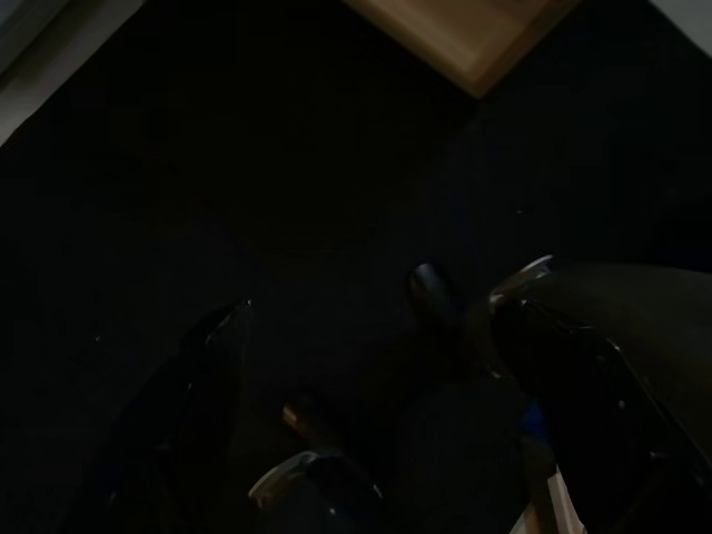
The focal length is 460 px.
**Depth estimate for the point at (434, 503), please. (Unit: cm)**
~62.8 centimetres

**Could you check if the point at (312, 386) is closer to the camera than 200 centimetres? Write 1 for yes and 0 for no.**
1

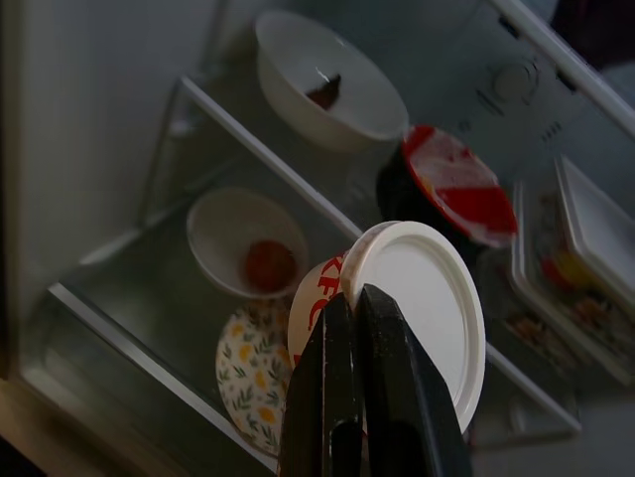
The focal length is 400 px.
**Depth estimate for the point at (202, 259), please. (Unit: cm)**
~44.4 centimetres

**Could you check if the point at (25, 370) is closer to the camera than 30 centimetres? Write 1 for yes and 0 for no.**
0

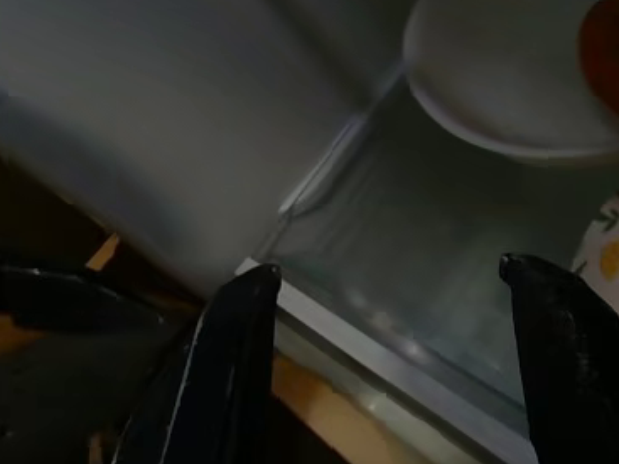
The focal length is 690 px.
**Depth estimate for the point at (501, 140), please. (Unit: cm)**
~30.0 centimetres

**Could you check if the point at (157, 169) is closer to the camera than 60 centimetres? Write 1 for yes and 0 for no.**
1

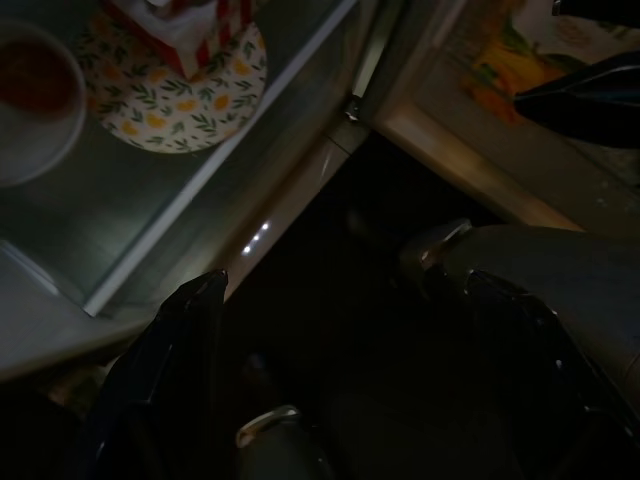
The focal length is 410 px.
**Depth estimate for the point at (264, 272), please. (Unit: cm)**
~68.5 centimetres

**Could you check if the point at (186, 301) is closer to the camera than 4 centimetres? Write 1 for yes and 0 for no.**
0

